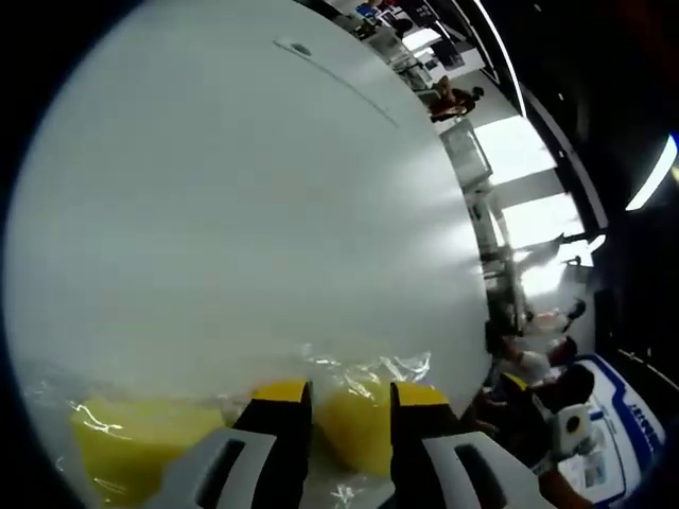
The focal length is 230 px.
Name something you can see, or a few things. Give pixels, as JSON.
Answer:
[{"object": "flatter block", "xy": [138, 445]}, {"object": "round block", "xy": [355, 429]}]

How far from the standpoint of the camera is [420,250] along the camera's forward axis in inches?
11.46

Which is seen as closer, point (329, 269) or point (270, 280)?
point (270, 280)

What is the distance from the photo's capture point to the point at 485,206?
1.82 meters

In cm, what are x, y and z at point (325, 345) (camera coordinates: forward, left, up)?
(14.8, 1.8, -4.7)

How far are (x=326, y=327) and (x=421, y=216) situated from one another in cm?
24.7

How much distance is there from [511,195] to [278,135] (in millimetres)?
4811

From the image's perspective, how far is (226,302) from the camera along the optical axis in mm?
106

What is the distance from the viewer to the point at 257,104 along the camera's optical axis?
13.9 centimetres

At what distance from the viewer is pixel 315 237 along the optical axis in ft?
0.53

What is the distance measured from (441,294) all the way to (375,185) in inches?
7.36

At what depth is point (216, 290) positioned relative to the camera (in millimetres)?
104

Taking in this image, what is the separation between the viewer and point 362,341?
0.17m

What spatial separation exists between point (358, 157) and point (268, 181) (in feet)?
0.43

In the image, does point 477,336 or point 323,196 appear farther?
point 477,336

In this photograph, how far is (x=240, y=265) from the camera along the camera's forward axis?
11.6 centimetres

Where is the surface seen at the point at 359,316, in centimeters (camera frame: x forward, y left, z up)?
(17.8, -0.6, -3.2)

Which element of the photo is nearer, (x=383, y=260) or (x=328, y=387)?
(x=328, y=387)
